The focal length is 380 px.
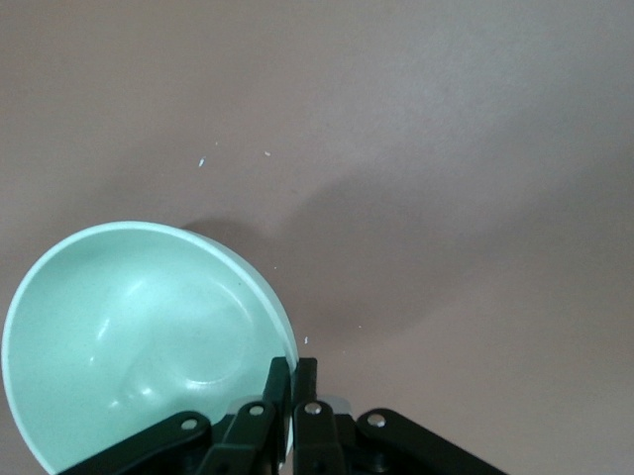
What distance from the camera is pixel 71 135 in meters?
0.33

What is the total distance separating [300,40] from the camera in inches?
12.76

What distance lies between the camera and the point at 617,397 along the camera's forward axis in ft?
1.08

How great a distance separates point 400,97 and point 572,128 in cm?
14.6

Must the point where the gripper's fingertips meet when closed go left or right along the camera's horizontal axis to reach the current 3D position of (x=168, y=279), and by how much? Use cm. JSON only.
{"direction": "left", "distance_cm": 6.5}

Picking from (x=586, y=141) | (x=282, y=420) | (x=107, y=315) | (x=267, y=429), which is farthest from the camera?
(x=586, y=141)

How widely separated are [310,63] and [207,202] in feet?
0.48

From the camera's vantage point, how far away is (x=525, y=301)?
32.8 cm

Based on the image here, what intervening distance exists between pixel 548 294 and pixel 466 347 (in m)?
0.08

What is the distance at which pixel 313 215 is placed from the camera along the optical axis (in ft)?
1.08

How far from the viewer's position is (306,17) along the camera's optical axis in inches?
12.72

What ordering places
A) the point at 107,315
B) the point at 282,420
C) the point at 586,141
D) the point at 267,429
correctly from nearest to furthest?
1. the point at 267,429
2. the point at 282,420
3. the point at 107,315
4. the point at 586,141

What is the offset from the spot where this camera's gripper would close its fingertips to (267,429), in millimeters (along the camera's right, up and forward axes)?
(-4, 6, -56)

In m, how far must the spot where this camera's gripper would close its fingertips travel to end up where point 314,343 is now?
0.17

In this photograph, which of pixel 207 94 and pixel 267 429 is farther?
pixel 207 94

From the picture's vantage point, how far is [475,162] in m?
0.32

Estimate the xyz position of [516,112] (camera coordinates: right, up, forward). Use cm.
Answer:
(16.6, 10.7, 32.0)

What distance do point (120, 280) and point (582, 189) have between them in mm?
353

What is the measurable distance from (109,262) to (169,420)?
0.09 m

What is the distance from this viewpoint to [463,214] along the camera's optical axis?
32.6 cm

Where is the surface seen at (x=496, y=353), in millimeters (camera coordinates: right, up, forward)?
(154, -100, 331)

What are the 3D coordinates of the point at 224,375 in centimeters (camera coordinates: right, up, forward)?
(-5.0, -7.2, 20.1)

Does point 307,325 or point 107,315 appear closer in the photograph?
point 107,315

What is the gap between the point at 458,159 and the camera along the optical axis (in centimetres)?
32.4

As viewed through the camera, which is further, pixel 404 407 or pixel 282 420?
pixel 404 407

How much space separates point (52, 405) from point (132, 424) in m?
0.04

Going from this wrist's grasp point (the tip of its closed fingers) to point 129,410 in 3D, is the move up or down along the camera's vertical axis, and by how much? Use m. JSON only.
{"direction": "down", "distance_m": 0.025}
